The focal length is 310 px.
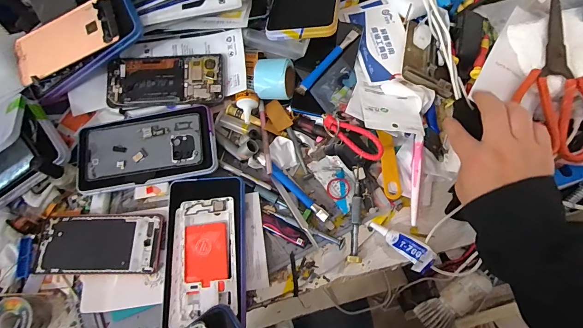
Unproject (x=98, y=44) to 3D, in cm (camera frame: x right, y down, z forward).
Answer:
(-25.6, -15.9, 41.6)

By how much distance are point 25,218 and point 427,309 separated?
0.55m

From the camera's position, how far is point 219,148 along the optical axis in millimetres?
445

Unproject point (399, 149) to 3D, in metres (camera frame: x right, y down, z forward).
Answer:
(0.148, -0.020, 0.430)

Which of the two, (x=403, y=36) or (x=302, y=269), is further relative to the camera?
(x=403, y=36)

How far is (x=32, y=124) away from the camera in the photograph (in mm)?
422

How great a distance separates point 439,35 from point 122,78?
1.504ft

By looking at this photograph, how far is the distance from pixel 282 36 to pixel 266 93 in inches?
3.29

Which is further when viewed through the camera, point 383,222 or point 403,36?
point 403,36

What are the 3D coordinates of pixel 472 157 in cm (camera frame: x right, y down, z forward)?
(19.1, -0.7, 32.9)

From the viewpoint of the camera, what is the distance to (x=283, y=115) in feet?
1.46

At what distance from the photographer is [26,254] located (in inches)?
16.21

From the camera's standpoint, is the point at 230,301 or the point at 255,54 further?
the point at 255,54

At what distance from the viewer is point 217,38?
1.532 feet

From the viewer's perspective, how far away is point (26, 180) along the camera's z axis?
16.56 inches

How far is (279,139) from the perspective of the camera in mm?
437

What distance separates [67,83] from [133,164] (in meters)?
0.15

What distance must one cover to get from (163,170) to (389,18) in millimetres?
404

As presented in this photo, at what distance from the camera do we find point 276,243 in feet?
1.34

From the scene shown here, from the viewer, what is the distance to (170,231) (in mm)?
400

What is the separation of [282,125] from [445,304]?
12.65 inches
